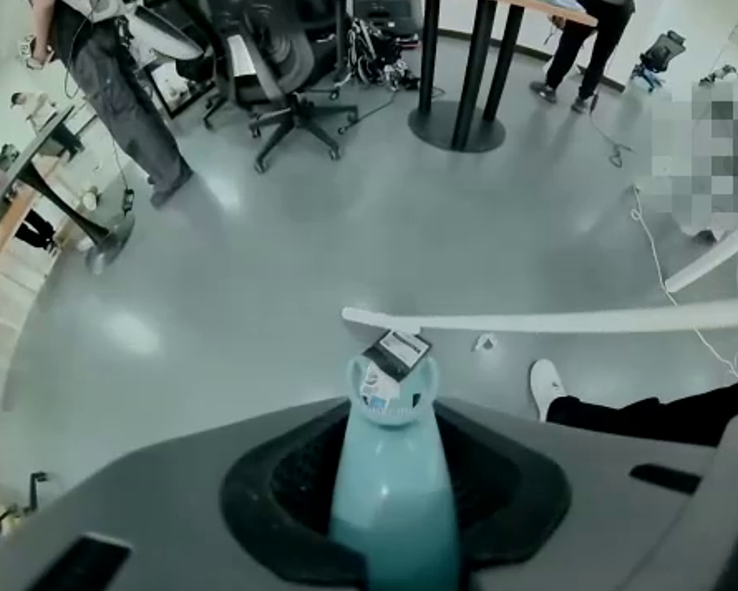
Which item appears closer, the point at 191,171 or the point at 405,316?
the point at 405,316

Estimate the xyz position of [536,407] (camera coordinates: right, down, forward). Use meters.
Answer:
(0.546, 0.384, 0.696)

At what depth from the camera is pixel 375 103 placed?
1.477 m

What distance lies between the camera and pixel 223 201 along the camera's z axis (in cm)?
120.6

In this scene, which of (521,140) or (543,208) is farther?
(521,140)

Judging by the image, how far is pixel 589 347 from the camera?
740mm

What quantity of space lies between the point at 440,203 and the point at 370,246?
0.390 metres

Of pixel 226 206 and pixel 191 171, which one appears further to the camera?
pixel 191 171

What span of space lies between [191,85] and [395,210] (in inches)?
121.40

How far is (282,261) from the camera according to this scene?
101.3cm

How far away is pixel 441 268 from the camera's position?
3.053 feet

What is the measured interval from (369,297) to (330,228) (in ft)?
1.221

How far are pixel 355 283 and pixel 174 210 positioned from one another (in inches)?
47.82

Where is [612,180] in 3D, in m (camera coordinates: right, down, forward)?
(1.531, -0.712, 1.064)

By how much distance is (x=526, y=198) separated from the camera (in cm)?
103.9

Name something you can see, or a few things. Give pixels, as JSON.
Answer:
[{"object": "box", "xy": [397, 351]}]

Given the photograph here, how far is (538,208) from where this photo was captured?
3.321 feet

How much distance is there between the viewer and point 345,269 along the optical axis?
0.969 metres
